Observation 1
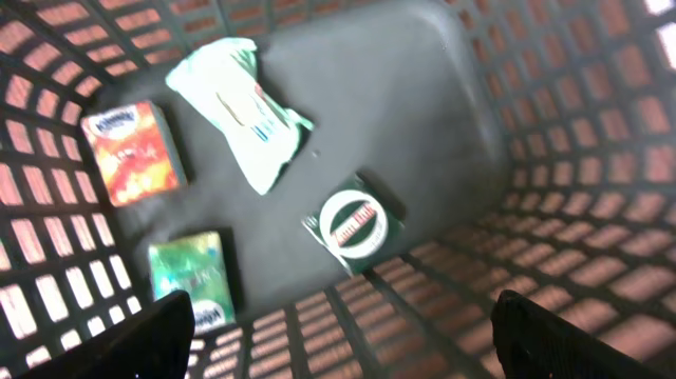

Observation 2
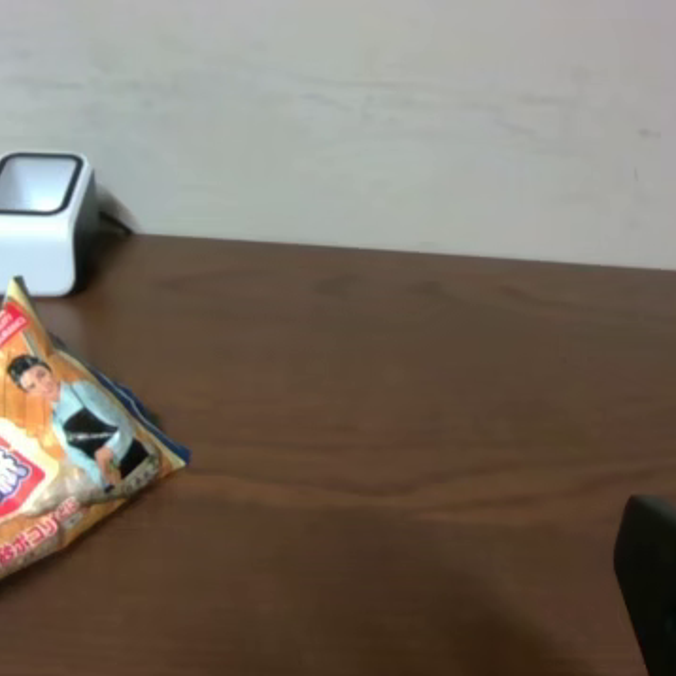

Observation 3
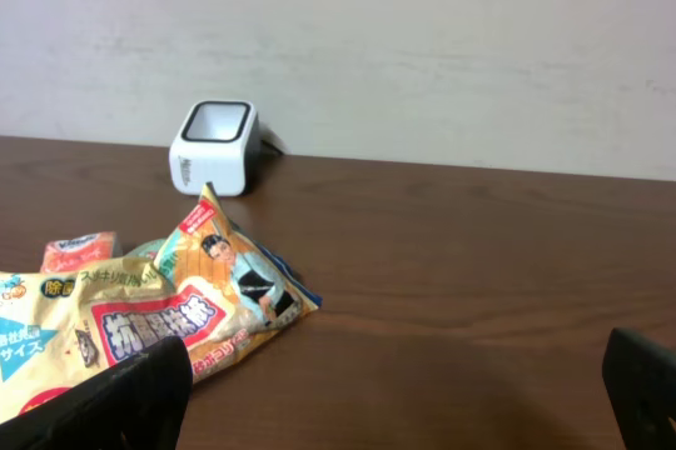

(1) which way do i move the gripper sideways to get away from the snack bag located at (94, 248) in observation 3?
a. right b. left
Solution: a
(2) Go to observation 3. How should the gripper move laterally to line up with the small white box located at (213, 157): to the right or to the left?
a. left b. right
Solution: a
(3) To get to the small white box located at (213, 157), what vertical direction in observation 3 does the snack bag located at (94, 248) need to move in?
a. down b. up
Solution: b
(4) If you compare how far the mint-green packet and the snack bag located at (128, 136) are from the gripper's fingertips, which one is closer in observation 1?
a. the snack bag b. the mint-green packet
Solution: b
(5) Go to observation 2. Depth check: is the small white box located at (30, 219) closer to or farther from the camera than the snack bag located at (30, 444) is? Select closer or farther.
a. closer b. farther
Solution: b
